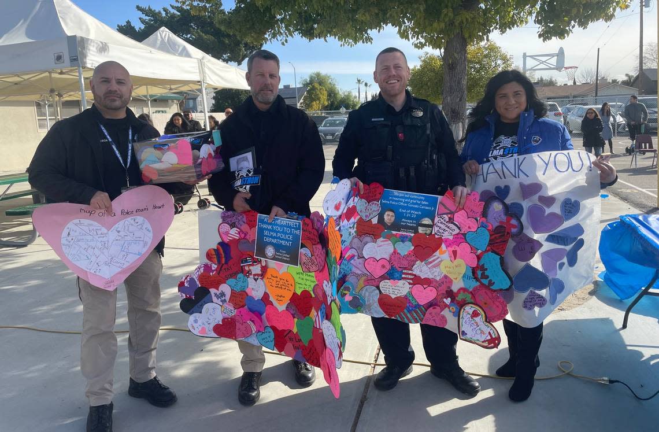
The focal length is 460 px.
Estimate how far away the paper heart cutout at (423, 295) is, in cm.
262.3
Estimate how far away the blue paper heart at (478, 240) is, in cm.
251.8
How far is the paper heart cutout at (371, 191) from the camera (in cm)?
251.6
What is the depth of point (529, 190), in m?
2.541
